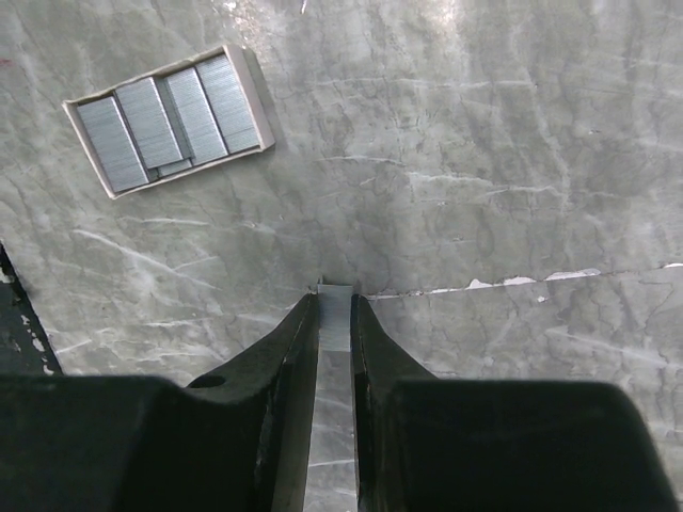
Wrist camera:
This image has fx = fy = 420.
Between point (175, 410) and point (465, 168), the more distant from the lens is point (465, 168).
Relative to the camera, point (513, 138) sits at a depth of 5 inches.
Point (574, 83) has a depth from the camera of 5 inches.
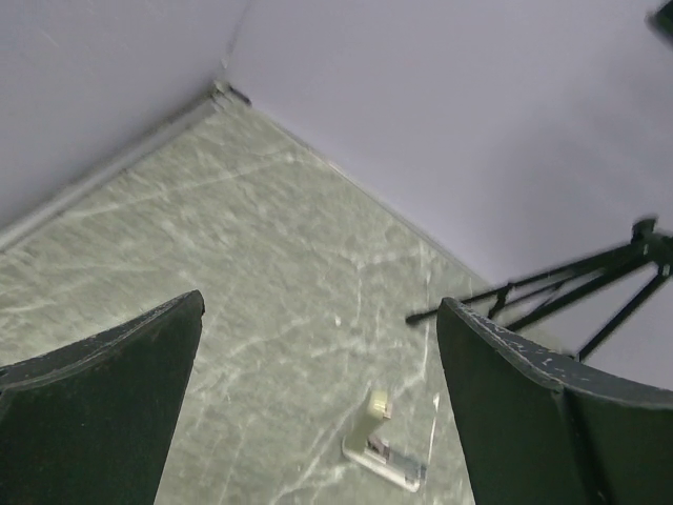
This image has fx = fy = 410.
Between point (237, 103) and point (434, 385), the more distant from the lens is point (237, 103).
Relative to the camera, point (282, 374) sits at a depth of 18 inches.
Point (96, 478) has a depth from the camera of 3 inches.
